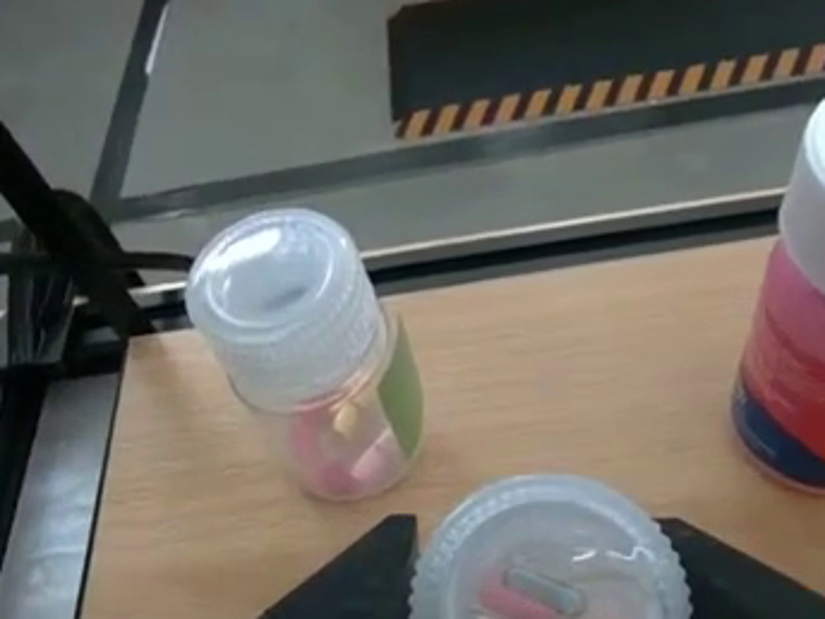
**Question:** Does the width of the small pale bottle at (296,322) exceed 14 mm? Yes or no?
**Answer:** yes

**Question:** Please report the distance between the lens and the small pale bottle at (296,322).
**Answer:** around 134 mm

